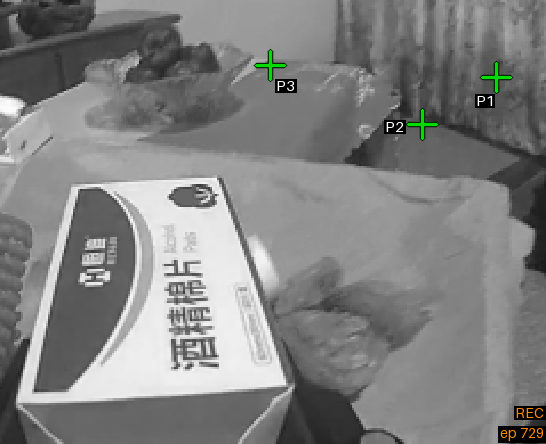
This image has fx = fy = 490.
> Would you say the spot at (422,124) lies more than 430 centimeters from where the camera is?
no
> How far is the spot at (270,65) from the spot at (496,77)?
I'd say 136.7 centimeters.
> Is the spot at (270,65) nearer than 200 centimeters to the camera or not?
yes
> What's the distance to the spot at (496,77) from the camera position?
Around 193.3 centimeters.
